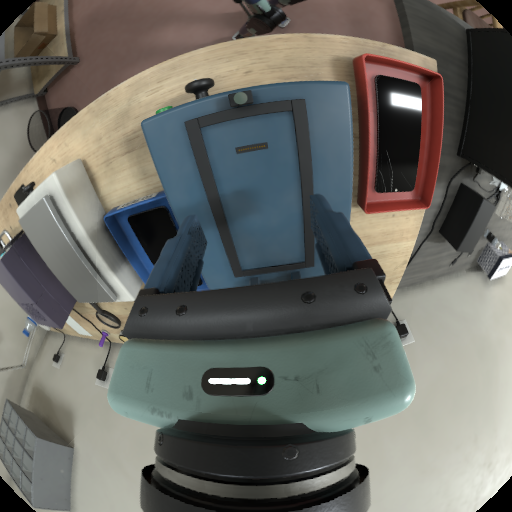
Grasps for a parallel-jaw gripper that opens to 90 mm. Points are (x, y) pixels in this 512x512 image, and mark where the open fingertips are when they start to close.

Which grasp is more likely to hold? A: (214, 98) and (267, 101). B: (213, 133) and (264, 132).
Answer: A

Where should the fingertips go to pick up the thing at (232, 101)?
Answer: [[239, 81], [243, 118]]

